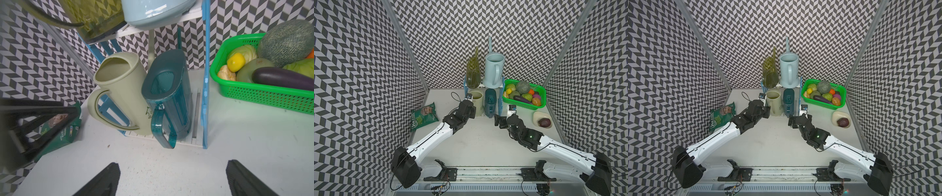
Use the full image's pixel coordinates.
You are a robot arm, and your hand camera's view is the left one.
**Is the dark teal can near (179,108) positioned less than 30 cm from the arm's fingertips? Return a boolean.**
True

